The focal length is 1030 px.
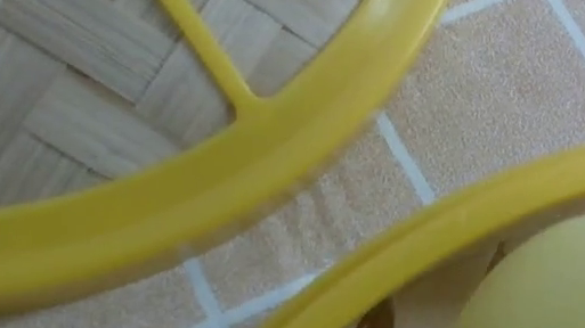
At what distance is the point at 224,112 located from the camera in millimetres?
187

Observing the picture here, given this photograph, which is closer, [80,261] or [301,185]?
[80,261]

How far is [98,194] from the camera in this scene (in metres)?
0.18

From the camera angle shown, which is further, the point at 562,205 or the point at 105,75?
the point at 105,75

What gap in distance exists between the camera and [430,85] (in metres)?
0.22

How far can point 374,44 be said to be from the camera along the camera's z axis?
197mm

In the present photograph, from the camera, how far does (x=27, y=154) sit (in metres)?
0.18

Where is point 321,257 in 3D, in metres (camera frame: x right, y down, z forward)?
(0.005, 0.018, 0.196)

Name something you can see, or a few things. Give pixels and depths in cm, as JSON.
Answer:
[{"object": "steamer basket", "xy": [326, 288], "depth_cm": 13.3}]

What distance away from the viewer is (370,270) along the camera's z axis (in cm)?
13.4

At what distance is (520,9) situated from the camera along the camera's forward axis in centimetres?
23.1

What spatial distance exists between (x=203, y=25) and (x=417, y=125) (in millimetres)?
55

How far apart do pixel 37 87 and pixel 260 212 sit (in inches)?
1.82

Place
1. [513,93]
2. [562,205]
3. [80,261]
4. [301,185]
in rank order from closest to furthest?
1. [562,205]
2. [80,261]
3. [301,185]
4. [513,93]

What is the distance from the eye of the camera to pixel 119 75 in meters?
0.18

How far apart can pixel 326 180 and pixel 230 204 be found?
30mm

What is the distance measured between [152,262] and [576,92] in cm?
10.1

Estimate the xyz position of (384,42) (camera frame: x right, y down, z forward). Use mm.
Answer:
(18, -23, 198)
